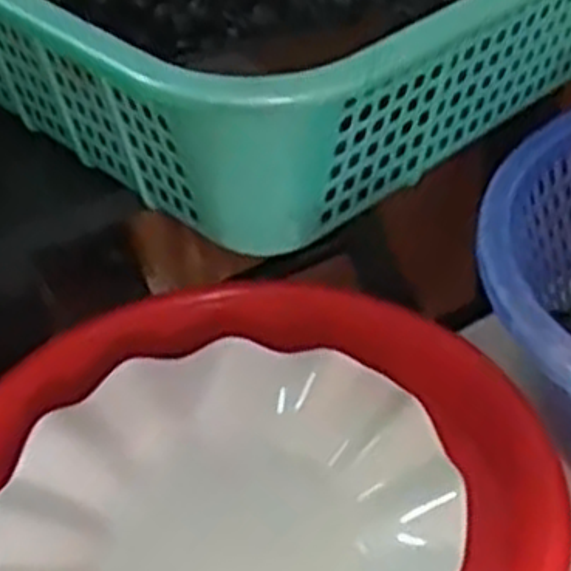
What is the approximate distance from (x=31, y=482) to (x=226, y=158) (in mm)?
167

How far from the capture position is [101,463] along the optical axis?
0.48 m

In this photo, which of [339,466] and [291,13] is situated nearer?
[339,466]

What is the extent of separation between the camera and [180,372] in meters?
0.51

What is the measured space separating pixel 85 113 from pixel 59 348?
0.386ft

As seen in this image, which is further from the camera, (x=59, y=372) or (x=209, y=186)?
(x=59, y=372)

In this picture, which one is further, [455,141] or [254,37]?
[254,37]

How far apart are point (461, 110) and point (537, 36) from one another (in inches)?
1.98

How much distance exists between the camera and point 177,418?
49.5 centimetres

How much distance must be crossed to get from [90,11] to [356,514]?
29.6cm

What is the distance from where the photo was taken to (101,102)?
1.453ft

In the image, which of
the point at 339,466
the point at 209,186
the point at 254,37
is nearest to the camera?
the point at 209,186

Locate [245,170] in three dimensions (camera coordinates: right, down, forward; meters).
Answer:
(-0.015, -0.043, 0.403)

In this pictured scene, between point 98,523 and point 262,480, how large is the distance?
7.1 centimetres

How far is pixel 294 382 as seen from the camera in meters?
0.50

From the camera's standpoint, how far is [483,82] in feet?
1.54

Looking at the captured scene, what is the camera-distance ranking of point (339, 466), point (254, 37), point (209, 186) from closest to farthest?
point (209, 186) < point (339, 466) < point (254, 37)

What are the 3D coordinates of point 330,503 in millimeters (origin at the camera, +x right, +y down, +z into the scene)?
(19, 92, 465)

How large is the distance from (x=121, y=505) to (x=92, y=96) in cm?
17.3

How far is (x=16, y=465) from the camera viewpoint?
1.529 ft

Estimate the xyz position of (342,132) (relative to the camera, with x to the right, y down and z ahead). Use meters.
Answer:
(0.021, -0.057, 0.404)

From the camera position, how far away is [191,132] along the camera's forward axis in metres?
0.39

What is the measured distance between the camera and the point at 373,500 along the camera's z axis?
46.0cm
